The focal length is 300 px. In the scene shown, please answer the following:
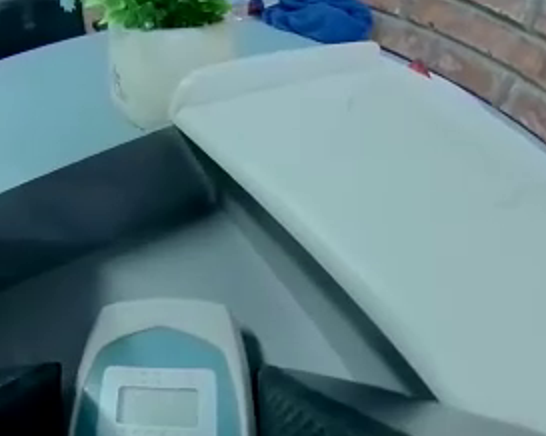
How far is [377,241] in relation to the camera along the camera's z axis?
0.084 m

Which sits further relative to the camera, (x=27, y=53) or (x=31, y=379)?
(x=27, y=53)

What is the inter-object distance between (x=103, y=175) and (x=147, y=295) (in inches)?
2.23

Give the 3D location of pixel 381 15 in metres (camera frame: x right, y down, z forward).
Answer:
(0.202, -0.330, 0.480)

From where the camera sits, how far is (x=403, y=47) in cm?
48.5

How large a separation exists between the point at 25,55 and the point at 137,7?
1.237 feet

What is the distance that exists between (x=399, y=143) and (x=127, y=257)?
0.126m

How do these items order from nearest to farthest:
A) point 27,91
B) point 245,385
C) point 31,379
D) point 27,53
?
point 31,379 < point 245,385 < point 27,91 < point 27,53

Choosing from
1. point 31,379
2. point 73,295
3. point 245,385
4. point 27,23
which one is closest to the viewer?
point 31,379

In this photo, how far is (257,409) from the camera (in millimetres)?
82

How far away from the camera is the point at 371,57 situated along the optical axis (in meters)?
0.173

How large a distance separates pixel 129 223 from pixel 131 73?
129mm

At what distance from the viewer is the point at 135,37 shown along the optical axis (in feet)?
0.558

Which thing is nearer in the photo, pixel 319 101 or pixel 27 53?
pixel 319 101

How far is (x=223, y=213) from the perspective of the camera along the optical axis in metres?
0.160

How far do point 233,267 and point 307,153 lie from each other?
2.54 inches

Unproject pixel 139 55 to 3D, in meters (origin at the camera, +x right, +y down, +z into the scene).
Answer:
(-0.084, -0.115, 0.179)

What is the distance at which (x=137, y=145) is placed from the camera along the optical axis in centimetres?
10.8

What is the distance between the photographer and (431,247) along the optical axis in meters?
0.087

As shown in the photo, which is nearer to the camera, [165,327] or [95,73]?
[165,327]

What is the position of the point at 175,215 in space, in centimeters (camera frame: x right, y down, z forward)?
(-4.9, -0.2, 15.0)

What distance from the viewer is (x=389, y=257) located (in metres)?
0.081
